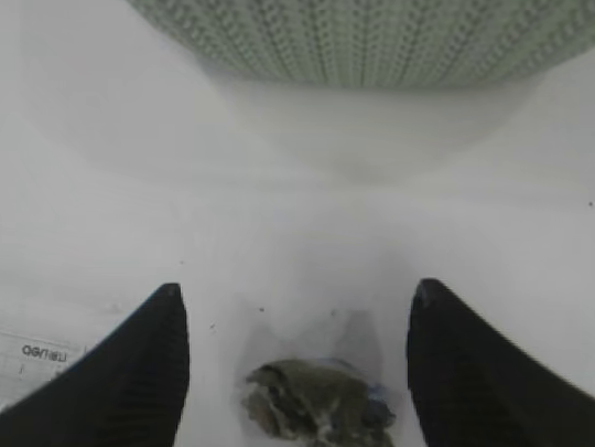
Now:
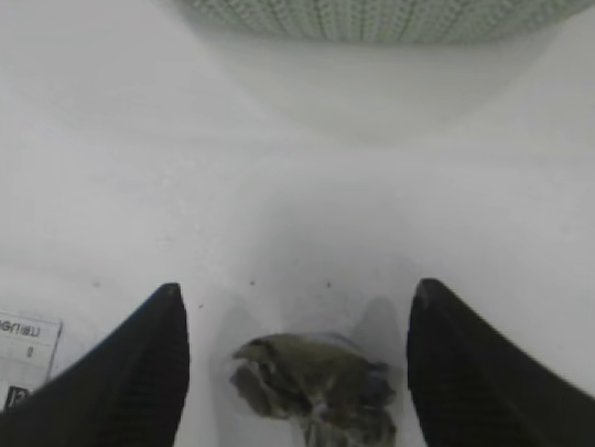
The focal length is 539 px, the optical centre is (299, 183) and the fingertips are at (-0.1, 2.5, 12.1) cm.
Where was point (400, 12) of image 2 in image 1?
[401, 51]
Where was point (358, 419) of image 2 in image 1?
[360, 440]
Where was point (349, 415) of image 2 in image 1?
[352, 435]
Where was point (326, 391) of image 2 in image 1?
[331, 413]
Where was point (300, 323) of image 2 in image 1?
[306, 349]
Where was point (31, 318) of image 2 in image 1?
[58, 344]
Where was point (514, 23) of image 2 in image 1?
[512, 63]
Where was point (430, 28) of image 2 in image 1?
[430, 67]
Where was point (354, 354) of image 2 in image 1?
[356, 379]
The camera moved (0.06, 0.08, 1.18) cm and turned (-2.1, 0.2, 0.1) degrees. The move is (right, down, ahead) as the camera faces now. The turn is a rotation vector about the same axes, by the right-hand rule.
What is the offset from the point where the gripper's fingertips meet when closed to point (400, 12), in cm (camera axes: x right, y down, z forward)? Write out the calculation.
Match in image 1: (401, 51)
Lens distortion: small
Corrected for the turn = (401, 51) rotated by (2.1, -0.2, -0.1) degrees = (400, 30)
Disparity in y = 30 − 12 = 18 px
Pixels from centre = 30 − 183 = -153 px
Depth = (focal length × move down − pixels from centre × move ahead) / disparity = (539 × 0.08 − (-153) × 1.18) / 18 = (43.12 − (-180.54)) / 18 = 223.66 / 18 = 12.4 cm
Right of the camera = (x − centre x) × depth / focal length = (400 − 299) × 12.4 / 539 = 2.3 cm
Down from the camera = (y − centre y) × depth / focal length = (12 − 183) × 12.4 / 539 = -3.9 cm
Offset = (right, down, depth) − fingertips = (2.3, -3.9, 12.4) − (-0.1, 2.5, 12.1) = (2.4, -6.4, 0.3) cm
Between the fingers? no
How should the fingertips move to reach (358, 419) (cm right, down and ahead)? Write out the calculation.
Match in image 1: (360, 440)
Lens distortion: small
Corrected for the turn = (360, 440) rotated by (2.1, -0.2, -0.1) degrees = (358, 416)
Disparity in y = 416 − 419 = -3 px, too small to triangulate
Depth by eye ≈ 10.6 cm
Right of the camera = (x − centre x) × depth / focal length = (358 − 299) × 10.6 / 539 = 1.2 cm
Down from the camera = (y − centre y) × depth / focal length = (419 − 183) × 10.6 / 539 = 4.6 cm
Offset = (right, down, depth) − fingertips = (1.2, 4.6, 10.6) − (-0.1, 2.5, 12.1) = (1.3, 2.1, -1.5) cm
Between the fingers? maybe
